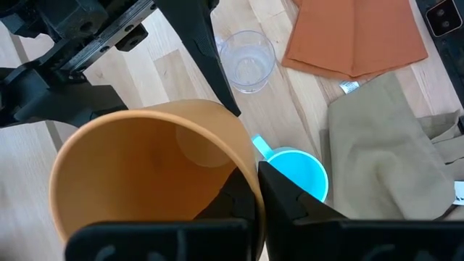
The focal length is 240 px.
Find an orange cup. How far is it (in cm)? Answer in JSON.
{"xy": [147, 162], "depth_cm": 13.5}
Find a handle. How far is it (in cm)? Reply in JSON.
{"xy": [263, 148], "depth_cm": 37.4}
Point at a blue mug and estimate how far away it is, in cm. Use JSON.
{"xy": [297, 164], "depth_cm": 31.5}
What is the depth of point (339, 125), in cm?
36.7
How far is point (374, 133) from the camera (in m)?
0.35
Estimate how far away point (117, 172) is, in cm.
11.5
